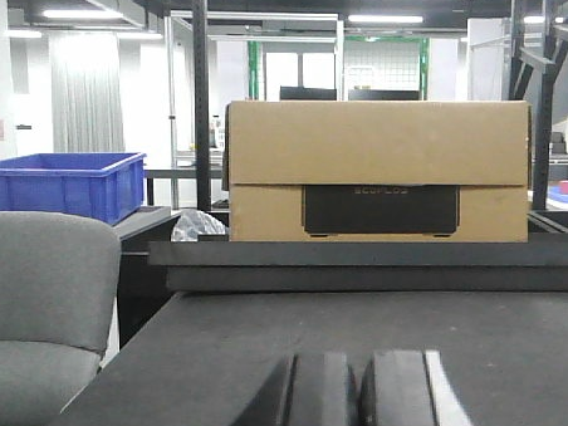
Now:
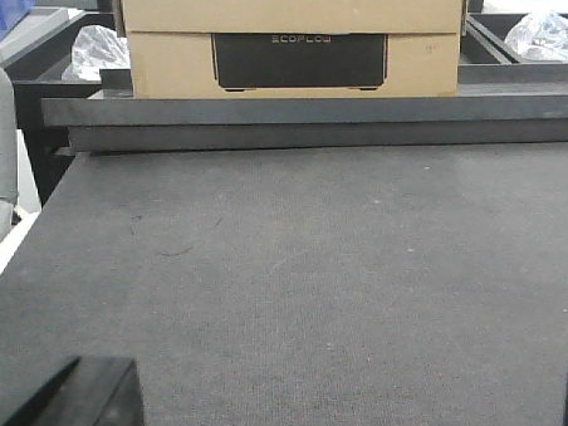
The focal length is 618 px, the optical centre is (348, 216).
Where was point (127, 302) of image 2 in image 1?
[210, 395]
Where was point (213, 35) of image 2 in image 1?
[303, 187]
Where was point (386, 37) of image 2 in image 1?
[458, 188]
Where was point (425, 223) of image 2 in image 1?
[504, 346]
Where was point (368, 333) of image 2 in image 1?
out of view
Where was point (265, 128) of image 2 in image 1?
[345, 271]
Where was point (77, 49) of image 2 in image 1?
[177, 230]
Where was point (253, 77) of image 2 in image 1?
[335, 224]
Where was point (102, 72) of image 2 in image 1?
[200, 236]
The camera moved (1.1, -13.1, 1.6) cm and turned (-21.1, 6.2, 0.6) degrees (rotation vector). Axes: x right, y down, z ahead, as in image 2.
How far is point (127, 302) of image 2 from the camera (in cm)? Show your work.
In image 1: (210, 395)
Lens distortion: small
Without the rotation = (210, 395) rotated by (21.1, -6.2, -0.6) degrees = (144, 166)
Disparity in y = 166 - 302 = -136 px
Pixels from centre = 166 - 216 = -50 px
Depth = (focal length * move down - pixels from centre * move ahead) / disparity = (618 * (-13.1) - (-50) * 1.6) / (-136) = (-8095.8 - (-80)) / (-136) = -8015.8 / (-136) = 58.9 cm
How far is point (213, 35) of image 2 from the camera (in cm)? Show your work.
In image 1: (303, 187)
Lens distortion: small
Without the rotation = (303, 187) rotated by (21.1, -6.2, -0.6) degrees = (225, -58)
Disparity in y = -58 - 35 = -93 px
Pixels from centre = -58 - 216 = -274 px
Depth = (focal length * move down - pixels from centre * move ahead) / disparity = (618 * (-13.1) - (-274) * 1.6) / (-93) = (-8095.8 - (-438.4)) / (-93) = -7657.4 / (-93) = 82.3 cm
